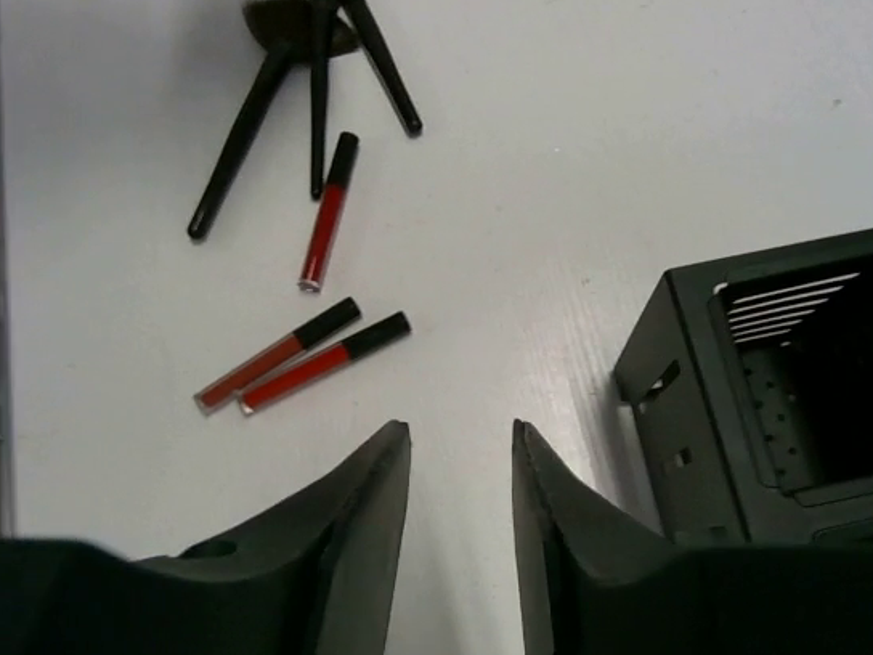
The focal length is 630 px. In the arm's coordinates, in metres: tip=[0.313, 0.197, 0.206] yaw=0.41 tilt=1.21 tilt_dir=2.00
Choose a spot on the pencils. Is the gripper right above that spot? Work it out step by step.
Pencils: at (302, 363)
Where the gripper would land: (485, 515)
Error right in the image ~ -0.103 m
Error up in the image ~ 0.081 m
Image right, in the arm's axes = (cos(yaw), sin(yaw)) = (cos(0.41), sin(0.41)) = (0.917, 0.399)
Image up, in the arm's axes = (-sin(yaw), cos(yaw)) = (-0.399, 0.917)
Move = error right * image right + error up * image up = -0.103 * (0.917, 0.399) + 0.081 * (-0.399, 0.917) = (-0.127, 0.033) m
Goal = tip + move = (0.313, 0.197) + (-0.127, 0.033) = (0.186, 0.230) m
Distance to move = sqrt((-0.127)**2 + 0.033**2) = 0.131 m
Lined up (within 0.02 m)? 0.131 >= 0.02, so no
